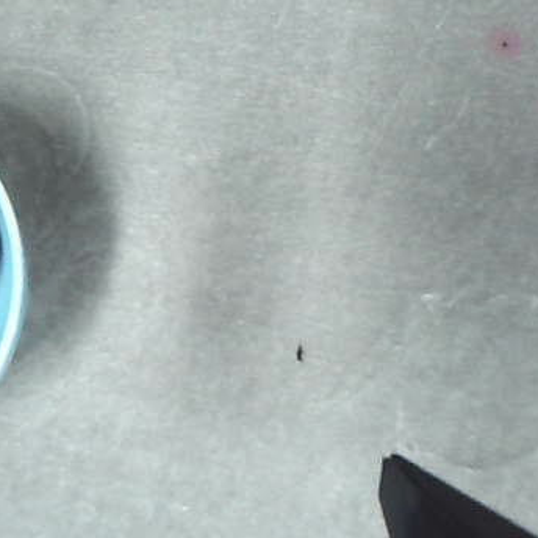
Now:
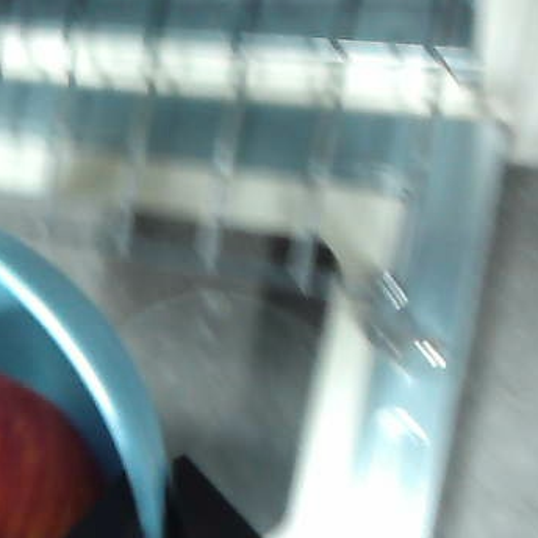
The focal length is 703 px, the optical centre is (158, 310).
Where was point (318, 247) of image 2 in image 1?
out of view
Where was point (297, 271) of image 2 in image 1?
out of view
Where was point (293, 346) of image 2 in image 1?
out of view
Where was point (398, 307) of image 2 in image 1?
out of view
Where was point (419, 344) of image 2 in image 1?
out of view
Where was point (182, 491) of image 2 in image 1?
on the gripper
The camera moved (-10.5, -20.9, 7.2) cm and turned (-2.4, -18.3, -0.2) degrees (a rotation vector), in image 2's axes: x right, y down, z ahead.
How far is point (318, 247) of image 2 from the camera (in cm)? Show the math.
Match in image 1: out of view, so can't triangulate
Depth ≈ 22.9 cm
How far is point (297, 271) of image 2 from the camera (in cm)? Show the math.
Match in image 1: out of view, so can't triangulate
Depth ≈ 23.1 cm
